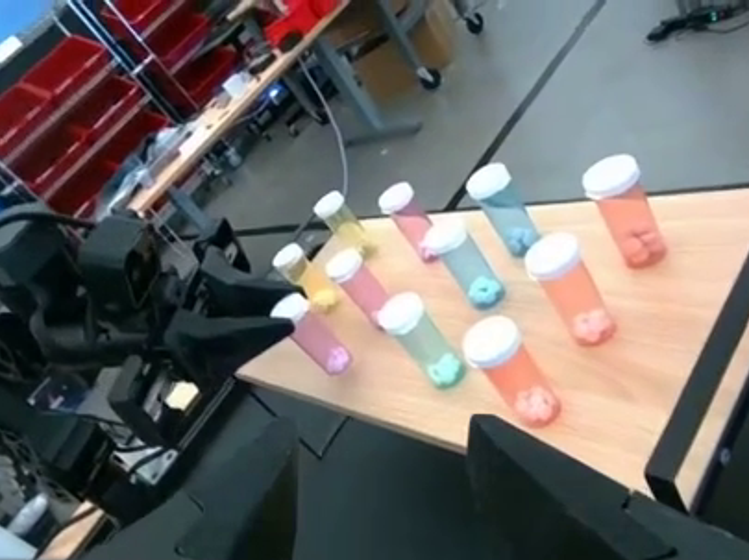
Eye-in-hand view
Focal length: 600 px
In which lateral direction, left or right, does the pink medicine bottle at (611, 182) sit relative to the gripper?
Right
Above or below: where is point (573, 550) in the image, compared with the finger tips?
Below
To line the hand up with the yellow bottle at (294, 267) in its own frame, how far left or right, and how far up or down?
Left 3.6 cm, down 6.4 cm
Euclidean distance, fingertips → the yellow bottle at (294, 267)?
Approx. 39.2 cm
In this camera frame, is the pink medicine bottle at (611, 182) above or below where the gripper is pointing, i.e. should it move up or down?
Up
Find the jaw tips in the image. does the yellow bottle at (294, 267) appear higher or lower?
Higher
